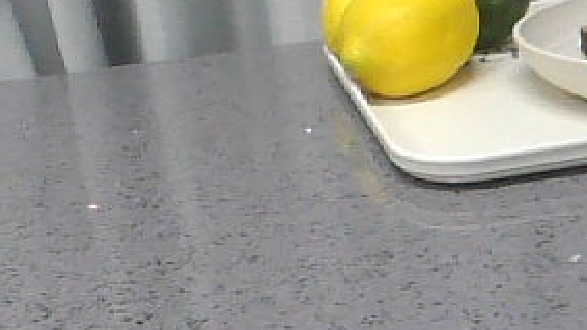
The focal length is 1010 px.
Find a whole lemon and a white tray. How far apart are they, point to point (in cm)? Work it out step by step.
Whole lemon: at (409, 28), depth ≈ 50.8 cm
White tray: at (496, 123), depth ≈ 48.4 cm
Difference in the image plane ≈ 6.3 cm
Depth difference = 50.8 - 48.4 = 2.4 cm
Total distance = √(difference in the image plane² + depth difference²) = √(6.3² + 2.4²) = 6.7 cm
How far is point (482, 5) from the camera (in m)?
0.574
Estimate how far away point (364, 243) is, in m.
0.377
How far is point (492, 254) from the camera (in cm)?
35.4
